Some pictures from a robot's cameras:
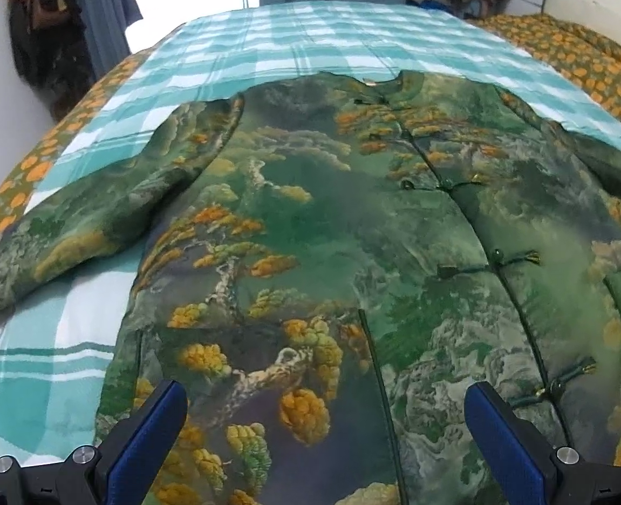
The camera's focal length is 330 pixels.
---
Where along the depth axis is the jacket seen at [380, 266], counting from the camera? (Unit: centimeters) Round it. It's 21 cm away.
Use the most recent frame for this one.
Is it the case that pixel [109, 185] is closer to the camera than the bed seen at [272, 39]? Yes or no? Yes
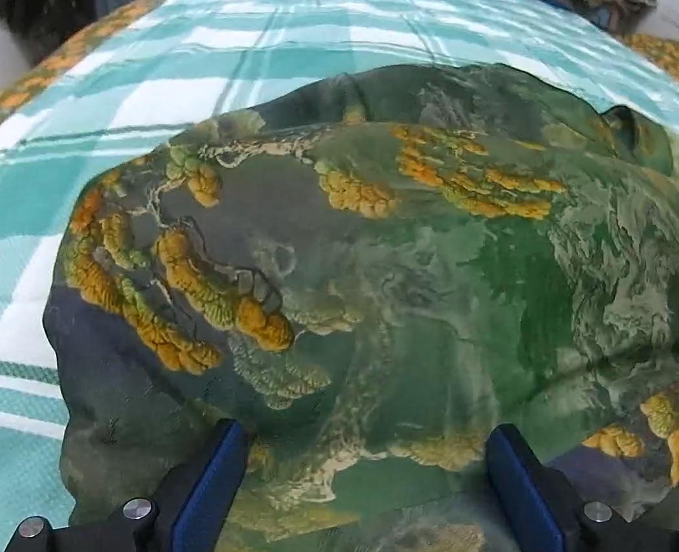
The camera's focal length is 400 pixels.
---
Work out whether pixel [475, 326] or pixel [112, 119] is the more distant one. Pixel [112, 119] sits farther back.
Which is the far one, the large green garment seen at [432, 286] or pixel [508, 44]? Pixel [508, 44].
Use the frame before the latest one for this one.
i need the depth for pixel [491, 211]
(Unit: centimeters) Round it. I'd say 24 cm.
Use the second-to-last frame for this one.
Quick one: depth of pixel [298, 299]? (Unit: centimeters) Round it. 20 cm.
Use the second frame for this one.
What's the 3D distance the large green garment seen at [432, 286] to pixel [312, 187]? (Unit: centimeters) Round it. Just about 5 cm.
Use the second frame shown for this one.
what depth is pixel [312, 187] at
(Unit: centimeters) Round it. Looks like 13 cm.
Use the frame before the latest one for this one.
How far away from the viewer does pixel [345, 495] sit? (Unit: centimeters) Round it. It's roughly 12 cm from the lens.
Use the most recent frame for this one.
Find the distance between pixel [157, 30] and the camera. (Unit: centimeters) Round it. About 37 cm from the camera.
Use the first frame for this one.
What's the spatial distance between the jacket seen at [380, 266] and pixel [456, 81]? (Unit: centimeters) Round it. They're about 41 cm apart.
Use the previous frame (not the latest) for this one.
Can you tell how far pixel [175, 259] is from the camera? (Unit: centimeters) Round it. It's 23 cm away.
